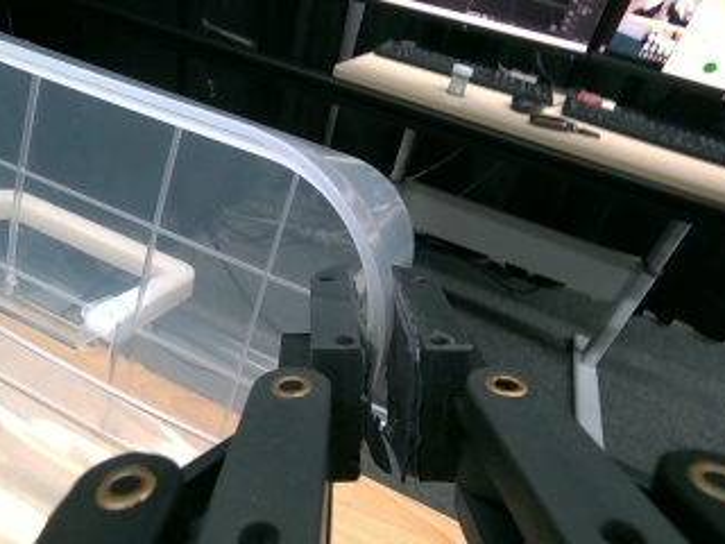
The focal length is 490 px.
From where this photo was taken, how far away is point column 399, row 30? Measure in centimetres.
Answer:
148.2 cm
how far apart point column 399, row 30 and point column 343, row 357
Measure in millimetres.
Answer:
1589 mm
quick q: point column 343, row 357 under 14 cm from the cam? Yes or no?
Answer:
yes
